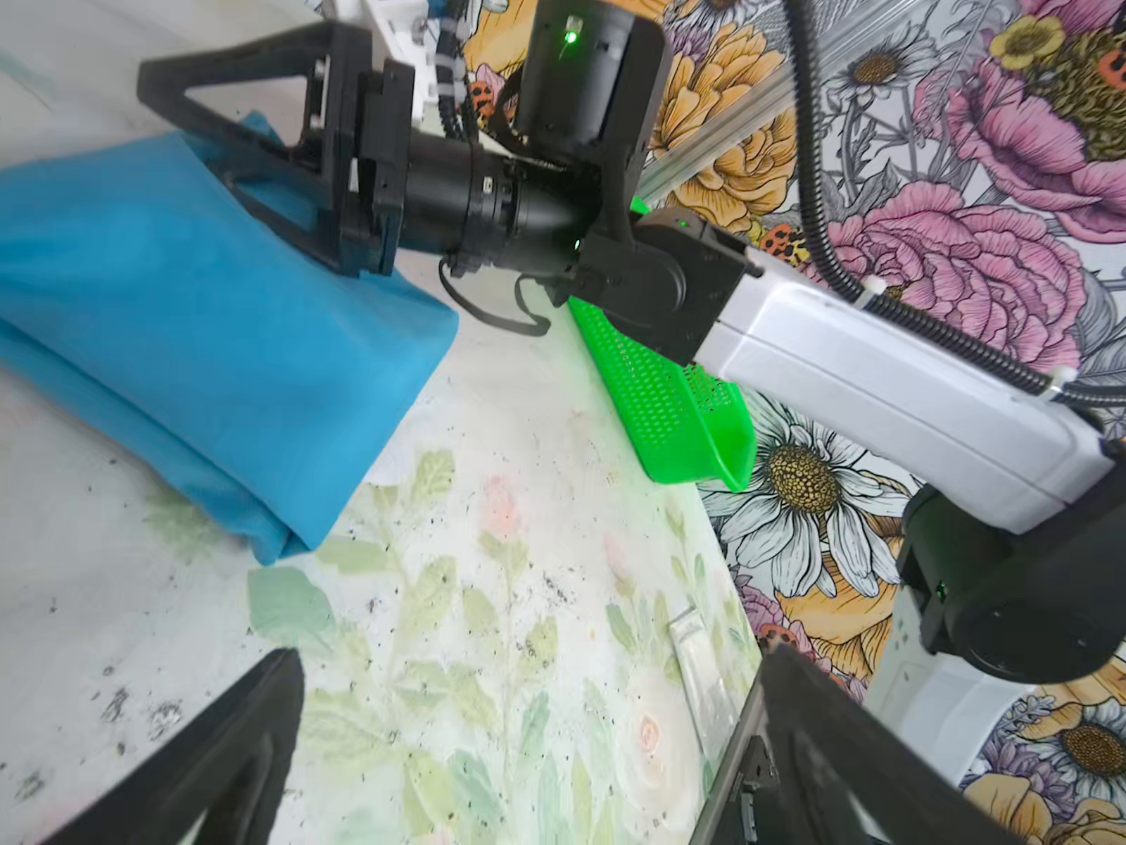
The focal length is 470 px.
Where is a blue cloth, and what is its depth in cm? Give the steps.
Position in the image: (253, 367)
Edge pixels: (72, 413), (223, 188)
Apparent size = √((223 - 72)² + (413 - 188)²) = 271 px
Real size ≈ 11.3 cm
Depth = focal length × real size / apparent size = 470 × 11.3 / 271 = 19.6 cm
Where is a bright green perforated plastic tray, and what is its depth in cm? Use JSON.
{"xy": [685, 415], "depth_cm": 51.3}
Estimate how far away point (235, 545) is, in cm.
20.7
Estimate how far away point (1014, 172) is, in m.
0.579
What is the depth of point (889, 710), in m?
0.321
